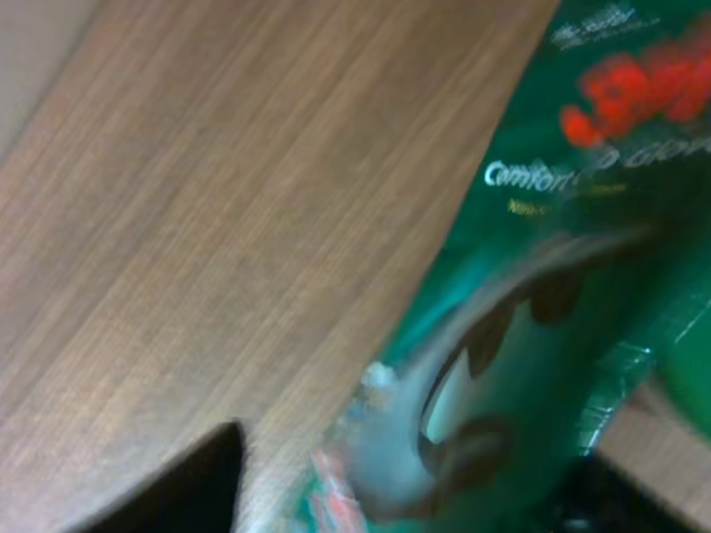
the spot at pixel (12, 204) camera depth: 32.1 cm
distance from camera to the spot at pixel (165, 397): 25.4 cm
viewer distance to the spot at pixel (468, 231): 20.3 cm
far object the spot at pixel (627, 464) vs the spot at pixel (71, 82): the spot at pixel (71, 82)
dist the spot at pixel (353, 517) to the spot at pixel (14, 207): 28.0 cm
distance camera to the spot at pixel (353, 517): 19.6 cm
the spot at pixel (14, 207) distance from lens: 32.0 cm
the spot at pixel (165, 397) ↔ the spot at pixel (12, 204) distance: 17.1 cm
